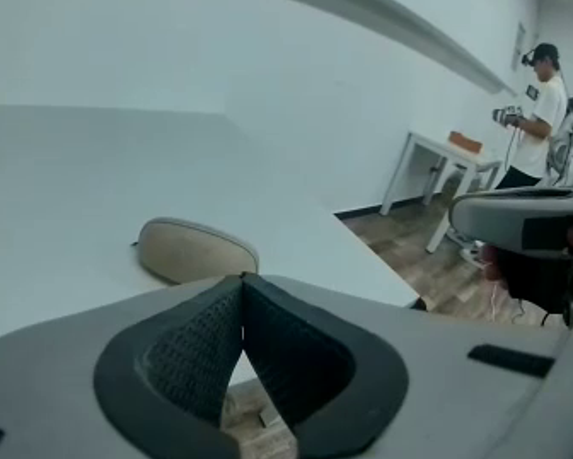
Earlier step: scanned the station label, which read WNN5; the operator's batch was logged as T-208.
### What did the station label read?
WNN5

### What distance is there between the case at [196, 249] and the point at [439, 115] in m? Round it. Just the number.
2.61

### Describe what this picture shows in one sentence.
A gripper with black fingers is held in front of a white table with a beige, rounded case on it, while a person in a white T-shirt and dark cap stands in the background holding a device.

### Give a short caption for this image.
Gripper facing a beige case on a white table

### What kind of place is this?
It is an indoor room with white walls, white tables and a wood-look floor.

